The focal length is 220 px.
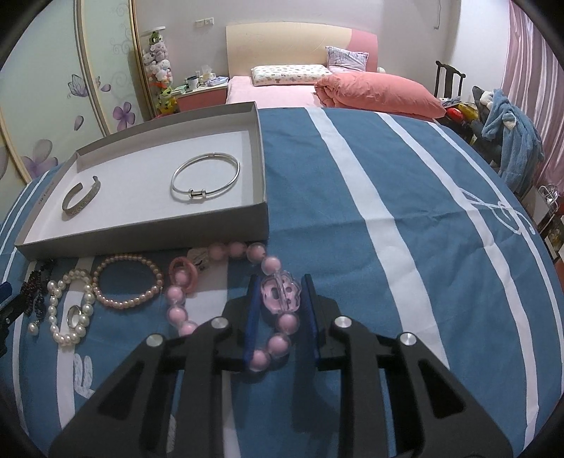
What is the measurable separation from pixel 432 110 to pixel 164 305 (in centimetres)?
140.2

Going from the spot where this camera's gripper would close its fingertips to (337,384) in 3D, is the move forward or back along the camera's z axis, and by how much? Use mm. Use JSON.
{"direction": "back", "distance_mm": 38}

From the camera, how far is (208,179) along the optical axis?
197mm

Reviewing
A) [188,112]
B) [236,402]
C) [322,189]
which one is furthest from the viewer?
[188,112]

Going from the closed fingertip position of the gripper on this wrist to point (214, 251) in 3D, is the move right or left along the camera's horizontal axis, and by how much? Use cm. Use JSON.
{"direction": "left", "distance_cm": 4.6}

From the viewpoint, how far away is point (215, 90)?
1.506 meters

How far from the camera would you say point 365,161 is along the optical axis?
22.0cm

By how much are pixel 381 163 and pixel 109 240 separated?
0.272 meters

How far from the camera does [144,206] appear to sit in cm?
17.7

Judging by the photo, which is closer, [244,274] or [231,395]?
[231,395]

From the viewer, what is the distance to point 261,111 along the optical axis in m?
0.311

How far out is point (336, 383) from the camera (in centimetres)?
9.2

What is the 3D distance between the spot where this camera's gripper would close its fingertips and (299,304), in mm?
14

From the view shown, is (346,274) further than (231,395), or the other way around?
(346,274)

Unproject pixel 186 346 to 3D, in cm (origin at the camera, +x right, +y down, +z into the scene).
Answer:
(-3.5, 4.3, 6.7)

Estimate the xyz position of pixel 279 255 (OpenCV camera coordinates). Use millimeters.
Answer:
(-1, 17, 145)

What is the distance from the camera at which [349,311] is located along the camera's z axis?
0.389 ft

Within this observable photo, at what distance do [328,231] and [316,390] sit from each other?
0.109m

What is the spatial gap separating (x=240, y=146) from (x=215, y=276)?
162 millimetres

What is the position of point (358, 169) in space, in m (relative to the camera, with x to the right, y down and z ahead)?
(0.080, -0.062, 0.209)

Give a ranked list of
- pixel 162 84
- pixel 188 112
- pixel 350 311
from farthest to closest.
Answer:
pixel 162 84 → pixel 188 112 → pixel 350 311

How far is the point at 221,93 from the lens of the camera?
153.2cm

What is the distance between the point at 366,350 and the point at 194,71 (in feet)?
7.712

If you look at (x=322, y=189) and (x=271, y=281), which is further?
(x=322, y=189)

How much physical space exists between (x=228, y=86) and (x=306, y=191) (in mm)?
1826

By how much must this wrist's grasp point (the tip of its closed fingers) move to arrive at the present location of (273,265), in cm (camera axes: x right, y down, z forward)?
(-0.6, -1.4, 0.3)

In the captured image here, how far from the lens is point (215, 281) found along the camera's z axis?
133mm
